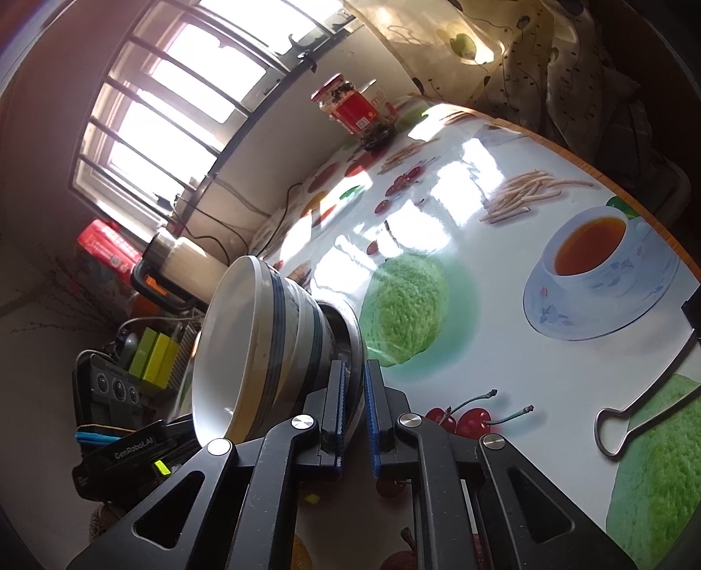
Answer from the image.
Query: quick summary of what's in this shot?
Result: A black two-jaw gripper is next to stacked striped bowls on a table with a food-print cover, with a barred window and a patterned curtain behind.
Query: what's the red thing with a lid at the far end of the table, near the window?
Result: a jar with a red label
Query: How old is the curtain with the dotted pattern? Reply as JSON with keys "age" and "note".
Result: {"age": null, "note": "can't tell the curtain's age from a photo"}
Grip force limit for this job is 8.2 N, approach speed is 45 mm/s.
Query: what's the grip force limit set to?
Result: 8.2 N
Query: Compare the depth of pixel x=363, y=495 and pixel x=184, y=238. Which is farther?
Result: Pixel x=184, y=238
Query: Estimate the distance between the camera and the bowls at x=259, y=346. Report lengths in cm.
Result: Approximately 9.5 centimeters
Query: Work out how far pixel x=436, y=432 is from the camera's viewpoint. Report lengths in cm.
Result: Approximately 6.9 centimeters
